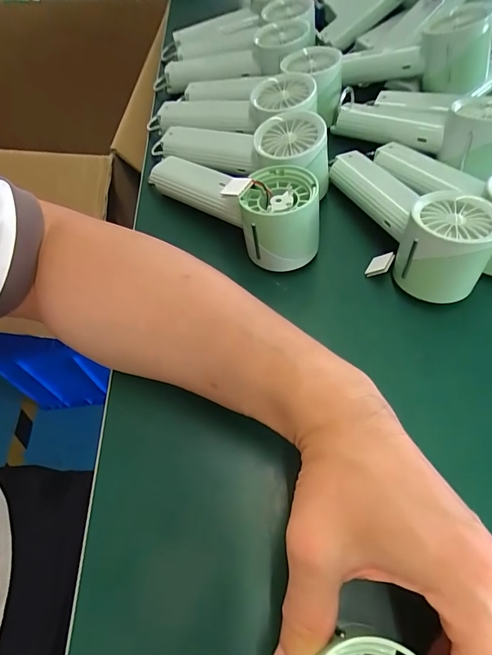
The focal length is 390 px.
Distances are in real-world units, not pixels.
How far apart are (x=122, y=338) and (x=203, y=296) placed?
0.055 m

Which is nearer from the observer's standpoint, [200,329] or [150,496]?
[200,329]

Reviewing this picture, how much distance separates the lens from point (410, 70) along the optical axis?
40.6 centimetres

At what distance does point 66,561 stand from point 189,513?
0.688 feet

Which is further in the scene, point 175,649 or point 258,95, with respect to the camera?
point 258,95

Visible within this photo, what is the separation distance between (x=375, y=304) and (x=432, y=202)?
0.089m

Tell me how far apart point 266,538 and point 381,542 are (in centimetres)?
9.8

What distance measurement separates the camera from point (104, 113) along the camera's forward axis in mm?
677

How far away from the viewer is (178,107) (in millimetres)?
420

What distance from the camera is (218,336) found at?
8.78 inches

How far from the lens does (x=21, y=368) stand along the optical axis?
2.883 feet

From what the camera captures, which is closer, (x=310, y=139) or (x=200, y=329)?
(x=200, y=329)

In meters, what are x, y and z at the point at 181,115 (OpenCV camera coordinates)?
(-0.069, -0.227, 0.415)

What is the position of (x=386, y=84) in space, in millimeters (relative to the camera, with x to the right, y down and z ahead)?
(151, -261, 417)

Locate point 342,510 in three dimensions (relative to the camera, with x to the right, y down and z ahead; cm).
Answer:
(4.1, 7.8, 16.5)

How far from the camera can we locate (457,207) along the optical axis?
0.286 m

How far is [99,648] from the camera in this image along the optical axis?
0.210 metres

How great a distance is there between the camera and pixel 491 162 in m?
0.343

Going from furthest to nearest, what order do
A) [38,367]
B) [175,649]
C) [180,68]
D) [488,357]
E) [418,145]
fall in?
[38,367] → [180,68] → [418,145] → [488,357] → [175,649]

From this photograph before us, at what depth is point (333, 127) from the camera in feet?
1.338

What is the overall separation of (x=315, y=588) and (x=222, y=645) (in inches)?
3.59

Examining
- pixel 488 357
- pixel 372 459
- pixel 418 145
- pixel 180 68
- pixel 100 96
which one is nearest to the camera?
pixel 372 459

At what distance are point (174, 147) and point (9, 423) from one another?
91.8 cm
